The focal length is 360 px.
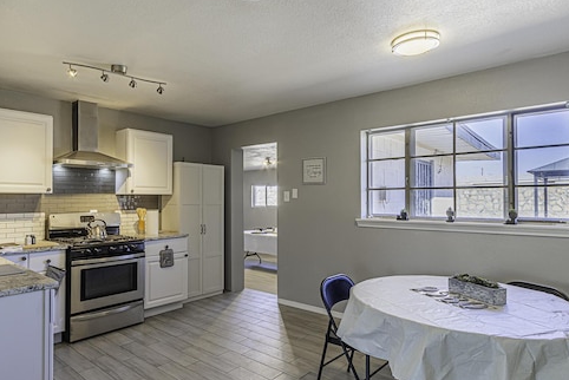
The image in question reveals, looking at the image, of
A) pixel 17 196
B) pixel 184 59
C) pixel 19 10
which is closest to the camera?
pixel 19 10

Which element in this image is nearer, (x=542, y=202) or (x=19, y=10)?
(x=19, y=10)

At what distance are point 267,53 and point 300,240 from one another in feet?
7.91

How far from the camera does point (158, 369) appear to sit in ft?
9.33

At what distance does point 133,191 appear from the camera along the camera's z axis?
14.2ft

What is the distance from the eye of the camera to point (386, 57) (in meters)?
2.98

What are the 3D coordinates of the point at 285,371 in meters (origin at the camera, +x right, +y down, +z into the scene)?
(0.00, 1.43, 2.88)

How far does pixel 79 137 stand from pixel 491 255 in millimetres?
4284

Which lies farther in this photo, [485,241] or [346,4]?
[485,241]

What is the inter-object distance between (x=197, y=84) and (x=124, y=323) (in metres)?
2.58

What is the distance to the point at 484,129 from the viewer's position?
3.46m

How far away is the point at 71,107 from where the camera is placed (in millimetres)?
4038

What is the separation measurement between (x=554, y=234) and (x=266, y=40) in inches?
104

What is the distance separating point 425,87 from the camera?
3.64m

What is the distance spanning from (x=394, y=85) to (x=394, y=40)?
3.81ft

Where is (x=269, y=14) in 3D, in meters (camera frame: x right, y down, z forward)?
(-0.09, -1.07, 2.23)

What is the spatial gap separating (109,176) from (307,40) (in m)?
3.01

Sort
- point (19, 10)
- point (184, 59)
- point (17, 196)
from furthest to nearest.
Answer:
point (17, 196), point (184, 59), point (19, 10)

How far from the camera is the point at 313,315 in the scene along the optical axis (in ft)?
14.0

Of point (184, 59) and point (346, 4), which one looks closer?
point (346, 4)

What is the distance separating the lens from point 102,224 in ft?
13.5

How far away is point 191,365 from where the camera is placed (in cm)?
294

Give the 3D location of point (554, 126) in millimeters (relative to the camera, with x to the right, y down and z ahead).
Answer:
(2181, -513, 3128)
